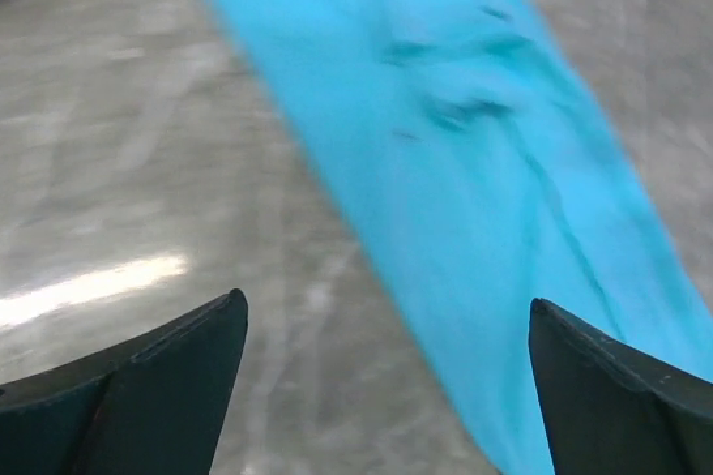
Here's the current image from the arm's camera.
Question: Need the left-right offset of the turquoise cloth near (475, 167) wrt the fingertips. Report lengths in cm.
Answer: From here, 5.3 cm right.

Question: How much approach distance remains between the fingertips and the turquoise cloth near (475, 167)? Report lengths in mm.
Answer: Approx. 192 mm.

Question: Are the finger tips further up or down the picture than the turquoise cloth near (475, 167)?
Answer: The finger tips are further down in the picture.

